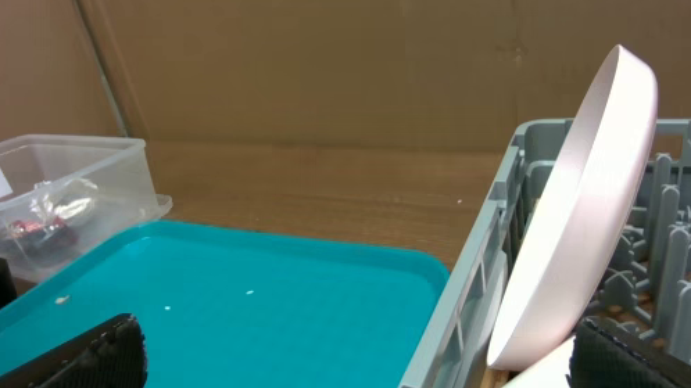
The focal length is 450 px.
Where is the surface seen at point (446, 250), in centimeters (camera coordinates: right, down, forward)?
(9.9, 5.5, 44.1)

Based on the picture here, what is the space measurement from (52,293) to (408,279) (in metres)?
0.373

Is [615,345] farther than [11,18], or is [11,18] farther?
[11,18]

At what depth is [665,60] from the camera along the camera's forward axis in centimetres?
47.5

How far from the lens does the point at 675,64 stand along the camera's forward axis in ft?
1.551

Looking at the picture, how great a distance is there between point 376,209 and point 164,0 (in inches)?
22.41

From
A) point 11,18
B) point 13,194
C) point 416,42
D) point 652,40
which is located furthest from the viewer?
point 11,18

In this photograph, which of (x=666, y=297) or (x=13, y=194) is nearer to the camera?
(x=666, y=297)

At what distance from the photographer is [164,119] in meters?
0.943

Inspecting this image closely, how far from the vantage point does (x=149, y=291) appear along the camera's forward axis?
45.9 centimetres

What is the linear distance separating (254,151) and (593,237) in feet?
2.244

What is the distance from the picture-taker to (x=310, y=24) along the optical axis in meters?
0.665

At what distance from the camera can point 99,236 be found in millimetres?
545

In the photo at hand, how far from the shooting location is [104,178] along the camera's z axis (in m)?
0.532

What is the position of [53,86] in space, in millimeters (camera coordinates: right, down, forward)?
(-605, -224, 933)

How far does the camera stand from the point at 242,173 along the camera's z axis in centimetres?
71.0

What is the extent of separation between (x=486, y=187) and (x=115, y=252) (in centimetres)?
44.8

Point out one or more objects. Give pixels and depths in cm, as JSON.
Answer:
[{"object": "plate", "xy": [582, 205], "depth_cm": 16.7}]
